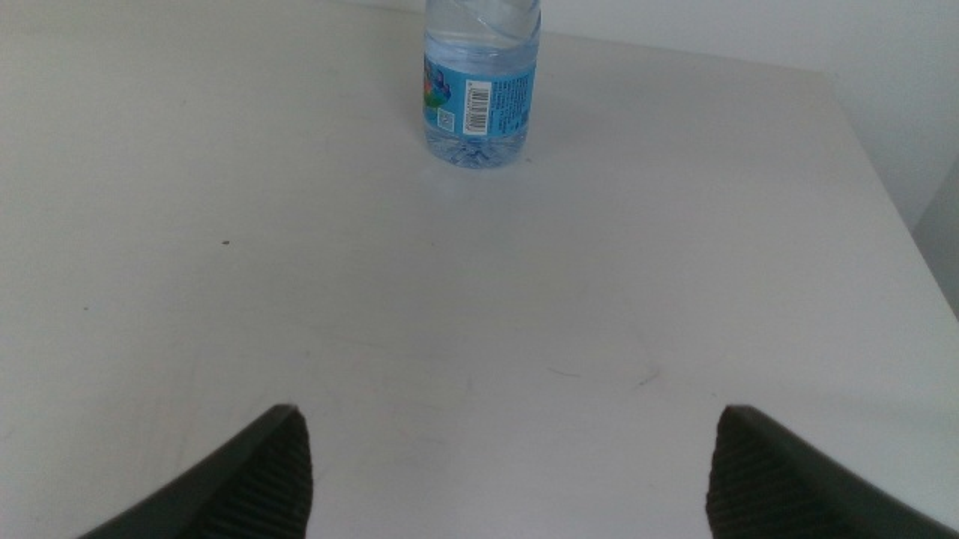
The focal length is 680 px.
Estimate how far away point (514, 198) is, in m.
0.386
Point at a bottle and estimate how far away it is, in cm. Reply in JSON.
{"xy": [481, 30], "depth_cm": 36.0}
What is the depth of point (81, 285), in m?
0.304
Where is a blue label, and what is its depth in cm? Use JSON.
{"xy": [474, 104], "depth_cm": 37.1}
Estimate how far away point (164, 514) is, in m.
0.080
